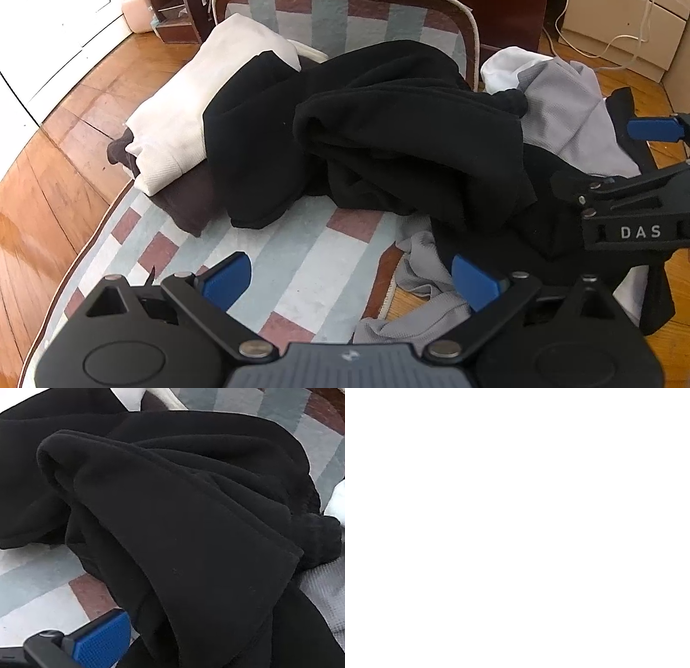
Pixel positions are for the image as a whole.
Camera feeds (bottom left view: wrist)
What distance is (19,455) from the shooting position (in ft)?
1.29

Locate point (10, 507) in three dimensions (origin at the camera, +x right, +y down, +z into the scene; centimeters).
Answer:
(-18.6, -2.3, 40.4)

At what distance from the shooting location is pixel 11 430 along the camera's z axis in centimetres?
39.4

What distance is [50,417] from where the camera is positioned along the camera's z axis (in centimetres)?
40.3

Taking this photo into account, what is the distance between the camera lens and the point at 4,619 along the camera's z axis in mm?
405

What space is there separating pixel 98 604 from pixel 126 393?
28.2cm

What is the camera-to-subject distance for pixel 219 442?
0.39 metres

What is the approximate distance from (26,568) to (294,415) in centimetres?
40.3

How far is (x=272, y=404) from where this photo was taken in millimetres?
490

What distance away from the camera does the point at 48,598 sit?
421 millimetres

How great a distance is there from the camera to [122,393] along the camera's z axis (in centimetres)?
49.8

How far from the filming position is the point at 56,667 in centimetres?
7.8

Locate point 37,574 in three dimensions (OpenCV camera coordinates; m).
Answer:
(-0.168, 0.057, 0.448)

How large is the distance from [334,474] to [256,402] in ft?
0.49

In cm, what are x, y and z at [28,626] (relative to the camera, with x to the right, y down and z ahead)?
(-16.5, 10.8, 39.6)
